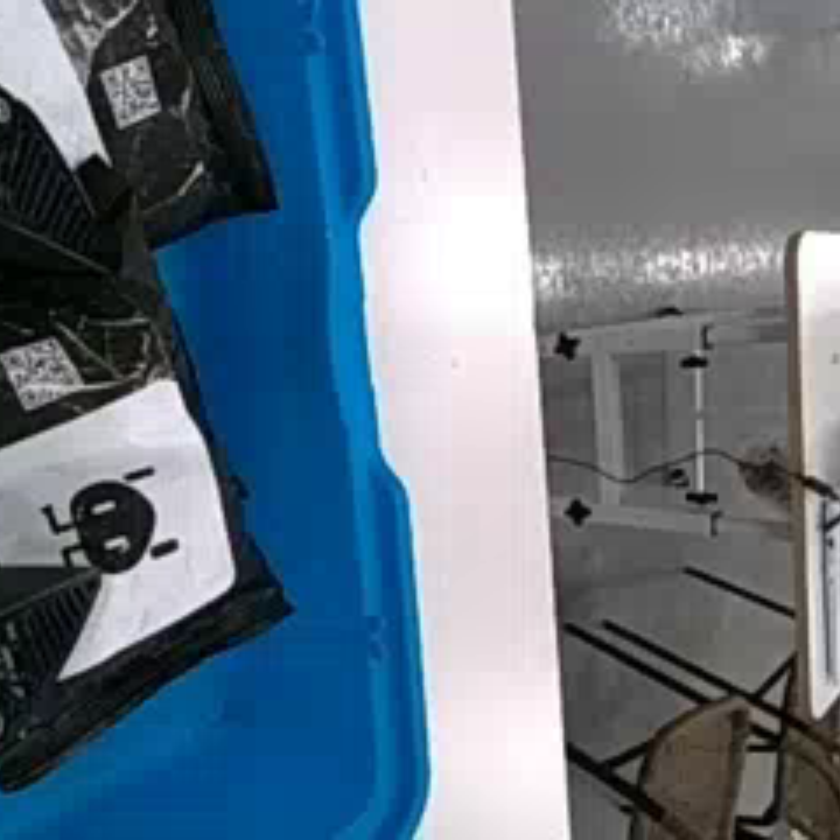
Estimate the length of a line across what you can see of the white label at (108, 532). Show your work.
Physical size ≈ 5.3 cm
Opposite edges: (57, 430), (157, 630)
Size in the image = √((157 - 57)² + (630 - 430)²) = 224 px
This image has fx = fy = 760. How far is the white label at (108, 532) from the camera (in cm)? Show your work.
Distance = focal length × physical size / size in the image = 760 × 5.3 / 224 = 18.0 cm
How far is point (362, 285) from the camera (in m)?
0.229
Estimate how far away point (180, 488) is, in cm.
18.5
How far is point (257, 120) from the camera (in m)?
0.229
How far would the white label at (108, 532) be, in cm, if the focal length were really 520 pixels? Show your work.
Distance = focal length × physical size / size in the image = 520 × 5.3 / 224 = 12.3 cm
